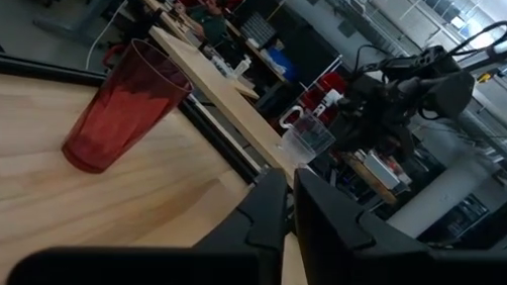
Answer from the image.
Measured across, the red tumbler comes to 7.4 cm.
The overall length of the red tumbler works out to 17.2 cm.
